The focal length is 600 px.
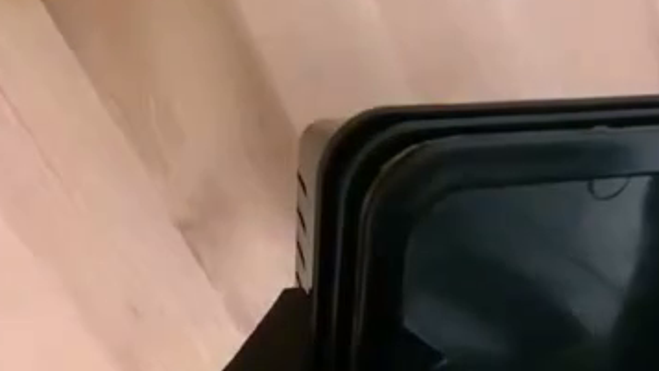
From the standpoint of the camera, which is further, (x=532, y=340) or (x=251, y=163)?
(x=251, y=163)

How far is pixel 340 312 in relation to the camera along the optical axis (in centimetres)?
8.0

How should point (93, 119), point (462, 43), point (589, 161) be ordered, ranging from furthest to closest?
point (462, 43) > point (93, 119) > point (589, 161)

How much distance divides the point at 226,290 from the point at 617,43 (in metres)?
0.170

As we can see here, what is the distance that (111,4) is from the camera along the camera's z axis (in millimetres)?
178

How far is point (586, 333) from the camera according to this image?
155 millimetres

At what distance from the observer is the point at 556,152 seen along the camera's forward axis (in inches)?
3.11

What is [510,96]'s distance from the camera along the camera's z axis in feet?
0.742

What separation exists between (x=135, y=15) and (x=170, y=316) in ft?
0.345

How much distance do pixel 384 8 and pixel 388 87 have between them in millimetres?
26

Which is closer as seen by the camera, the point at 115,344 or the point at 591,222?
the point at 591,222

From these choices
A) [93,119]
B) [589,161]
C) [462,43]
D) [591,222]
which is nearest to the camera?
[589,161]

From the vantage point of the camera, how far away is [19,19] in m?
0.171

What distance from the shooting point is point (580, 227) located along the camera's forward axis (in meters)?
0.142

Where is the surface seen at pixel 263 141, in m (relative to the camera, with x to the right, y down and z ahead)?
(-0.023, -0.015, 0.204)

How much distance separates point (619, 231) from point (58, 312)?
17.4cm

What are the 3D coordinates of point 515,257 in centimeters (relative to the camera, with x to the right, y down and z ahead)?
(4.2, 1.7, 14.0)

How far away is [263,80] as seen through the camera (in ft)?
0.649

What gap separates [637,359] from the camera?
0.533 feet

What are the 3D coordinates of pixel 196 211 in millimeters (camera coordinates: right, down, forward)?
(-47, 9, 204)

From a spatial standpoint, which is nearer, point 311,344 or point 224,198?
point 311,344

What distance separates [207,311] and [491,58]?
0.137 metres

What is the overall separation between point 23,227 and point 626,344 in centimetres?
18.2
